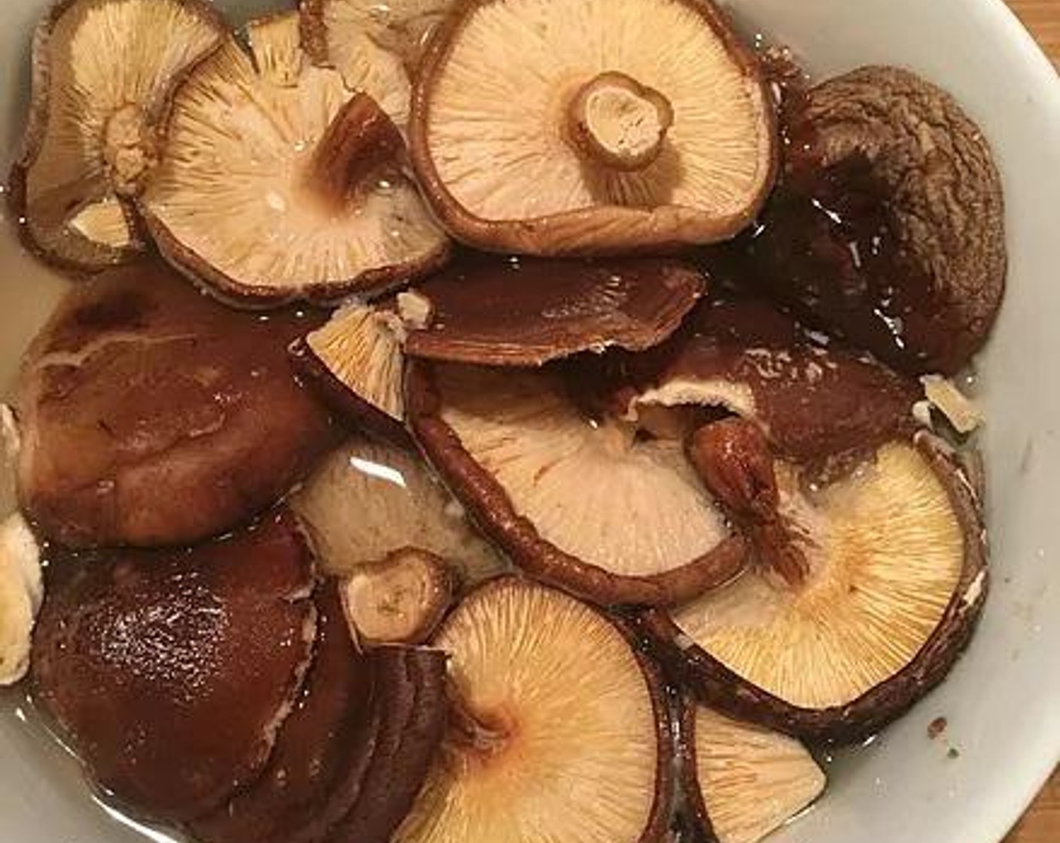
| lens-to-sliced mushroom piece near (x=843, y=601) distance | 15.4 inches |
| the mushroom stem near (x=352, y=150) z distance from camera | 15.4 inches |
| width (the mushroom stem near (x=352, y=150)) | 0.4 inches |
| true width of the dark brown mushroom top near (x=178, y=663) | 1.7 inches |
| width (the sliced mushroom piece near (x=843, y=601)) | 1.9 inches |
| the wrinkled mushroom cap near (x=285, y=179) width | 1.7 inches |
